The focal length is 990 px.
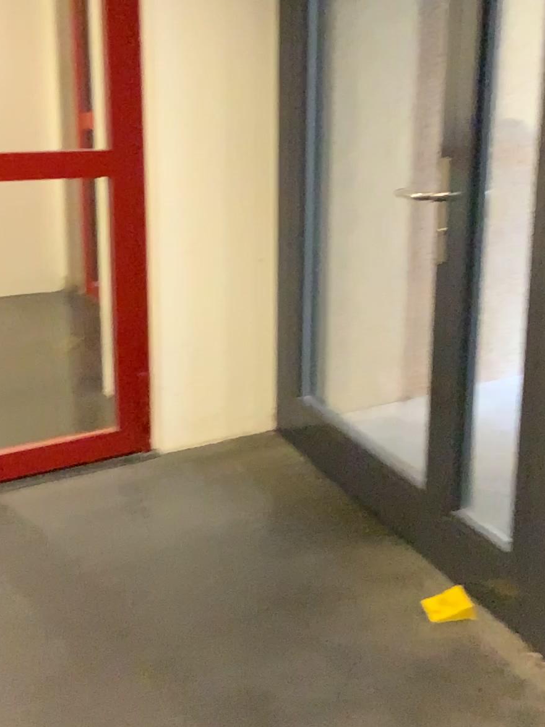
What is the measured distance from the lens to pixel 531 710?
2.24 metres

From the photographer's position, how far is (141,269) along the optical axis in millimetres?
3474

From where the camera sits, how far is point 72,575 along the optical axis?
279 cm

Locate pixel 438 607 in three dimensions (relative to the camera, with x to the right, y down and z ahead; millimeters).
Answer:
(439, 642, 2628)

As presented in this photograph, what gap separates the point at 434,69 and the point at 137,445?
1.77m

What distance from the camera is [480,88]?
2481mm

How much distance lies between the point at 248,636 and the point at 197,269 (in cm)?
140

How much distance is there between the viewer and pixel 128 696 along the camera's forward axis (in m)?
2.29

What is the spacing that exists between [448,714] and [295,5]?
236 centimetres

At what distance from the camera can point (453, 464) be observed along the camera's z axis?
2.80 metres

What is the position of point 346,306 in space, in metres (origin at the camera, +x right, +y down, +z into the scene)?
(0.28, -0.22, 3.80)

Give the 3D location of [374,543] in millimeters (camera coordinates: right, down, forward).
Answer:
(307, 539, 3003)

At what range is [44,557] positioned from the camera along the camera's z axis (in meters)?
2.89

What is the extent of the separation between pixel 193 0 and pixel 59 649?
2029mm

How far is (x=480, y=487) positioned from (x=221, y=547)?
0.79 m

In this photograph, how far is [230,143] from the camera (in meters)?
3.41

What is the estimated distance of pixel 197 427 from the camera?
3.64m
